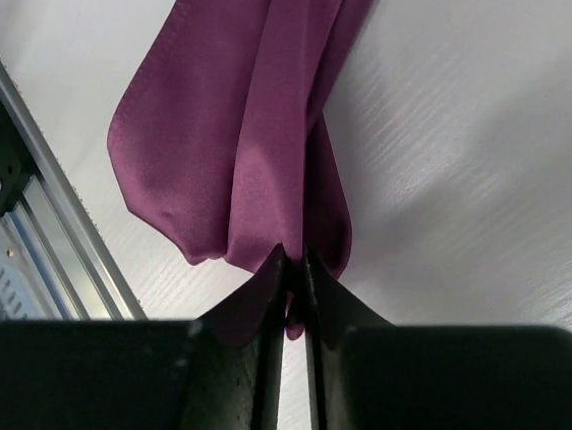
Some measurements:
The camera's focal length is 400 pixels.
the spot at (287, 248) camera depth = 14 centimetres
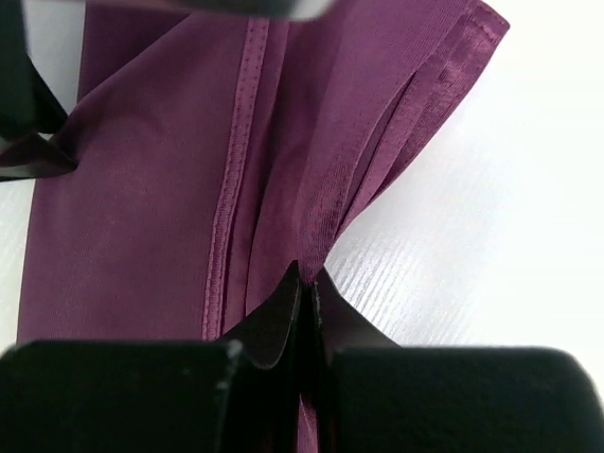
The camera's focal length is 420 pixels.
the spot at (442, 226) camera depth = 18 centimetres
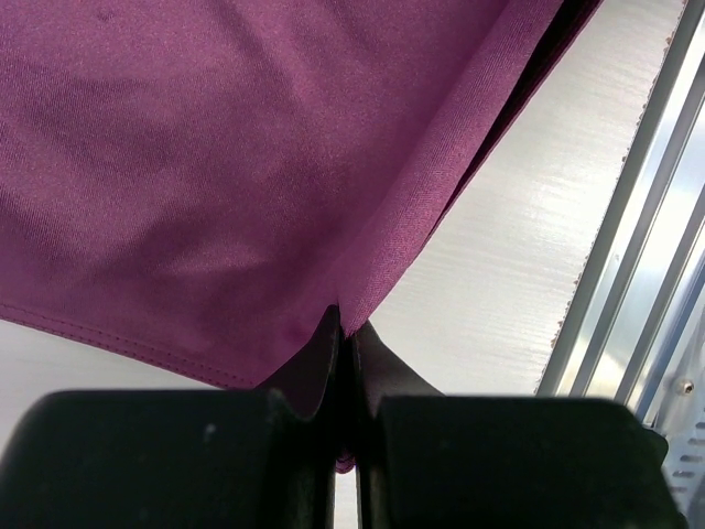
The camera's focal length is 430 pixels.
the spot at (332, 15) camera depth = 15 centimetres
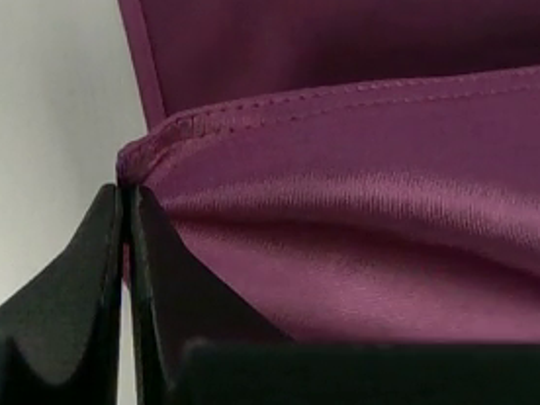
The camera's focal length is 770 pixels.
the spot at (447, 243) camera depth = 20 centimetres
